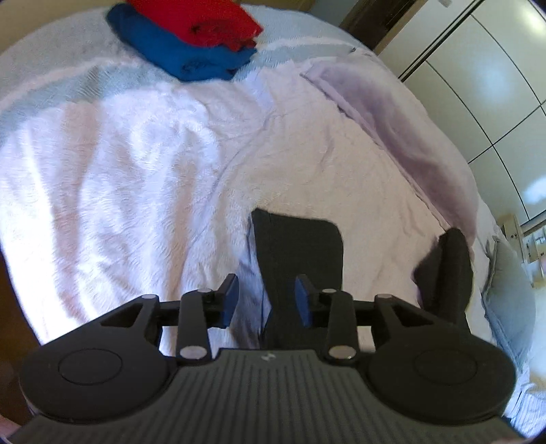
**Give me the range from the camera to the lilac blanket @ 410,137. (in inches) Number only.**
20.7

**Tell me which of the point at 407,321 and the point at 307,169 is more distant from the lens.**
point at 307,169

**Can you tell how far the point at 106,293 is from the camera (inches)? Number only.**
7.4

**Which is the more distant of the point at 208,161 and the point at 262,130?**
point at 262,130

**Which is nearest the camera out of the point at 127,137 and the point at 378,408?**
point at 378,408

